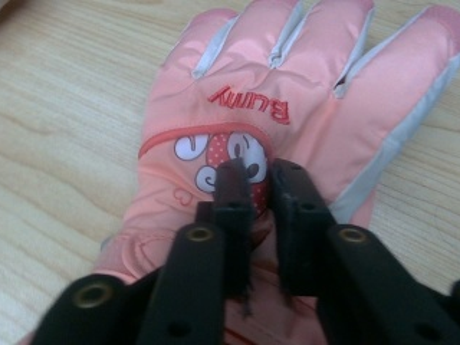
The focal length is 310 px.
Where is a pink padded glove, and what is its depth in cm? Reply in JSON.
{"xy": [268, 92], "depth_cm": 10.6}
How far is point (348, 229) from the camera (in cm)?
7.3
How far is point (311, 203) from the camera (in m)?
0.08
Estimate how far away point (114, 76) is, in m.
0.15
